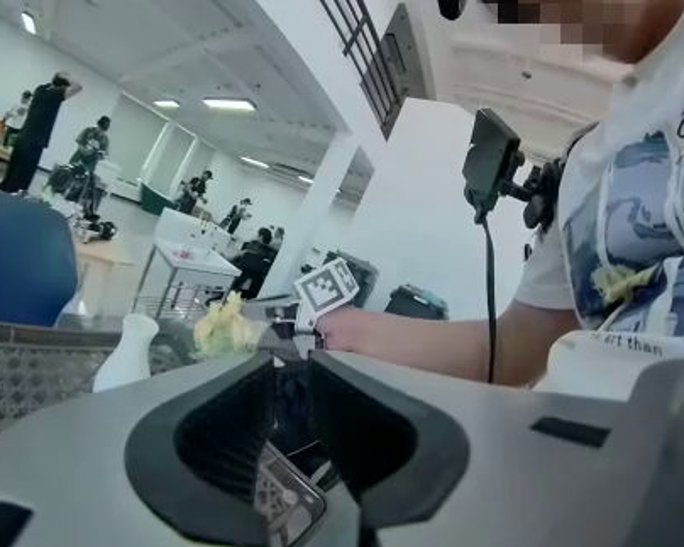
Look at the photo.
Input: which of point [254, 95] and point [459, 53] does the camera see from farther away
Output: Point [459, 53]
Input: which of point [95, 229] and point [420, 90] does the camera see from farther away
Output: Point [420, 90]
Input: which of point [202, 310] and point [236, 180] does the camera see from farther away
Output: Point [236, 180]
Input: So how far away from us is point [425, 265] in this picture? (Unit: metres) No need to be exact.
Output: 3.1 m
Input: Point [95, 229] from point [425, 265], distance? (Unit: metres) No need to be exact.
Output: 3.3 m
